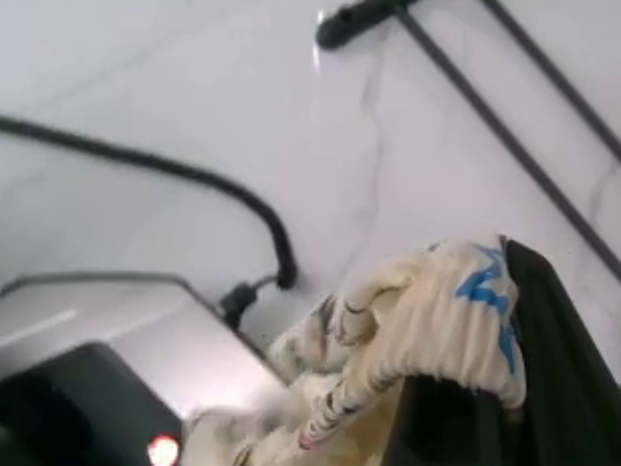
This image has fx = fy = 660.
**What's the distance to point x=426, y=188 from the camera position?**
98.4 centimetres

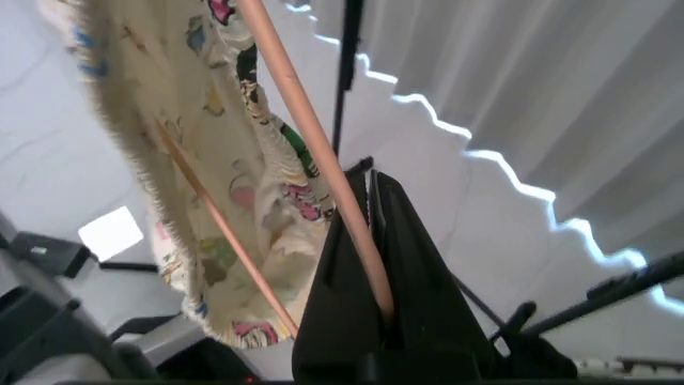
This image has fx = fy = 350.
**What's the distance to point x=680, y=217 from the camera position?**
99.3 centimetres

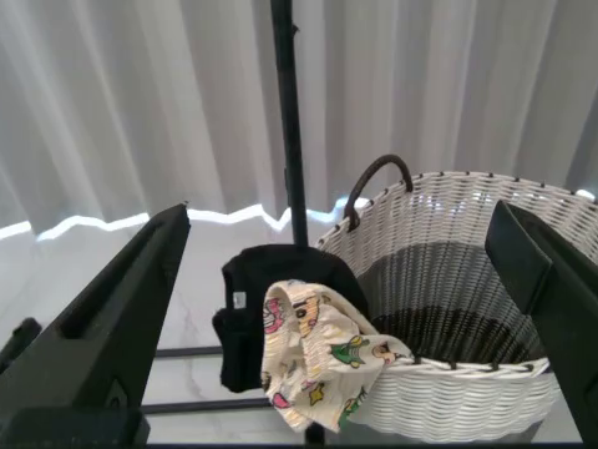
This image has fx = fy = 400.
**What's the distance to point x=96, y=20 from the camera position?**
104.0 centimetres

